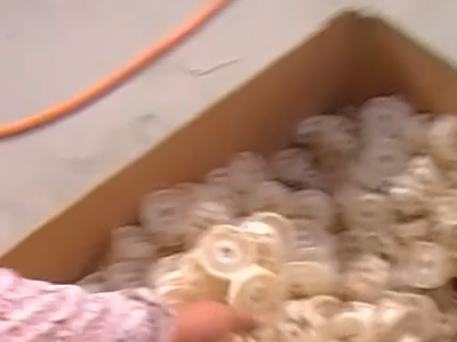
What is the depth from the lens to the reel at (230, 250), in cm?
71.7
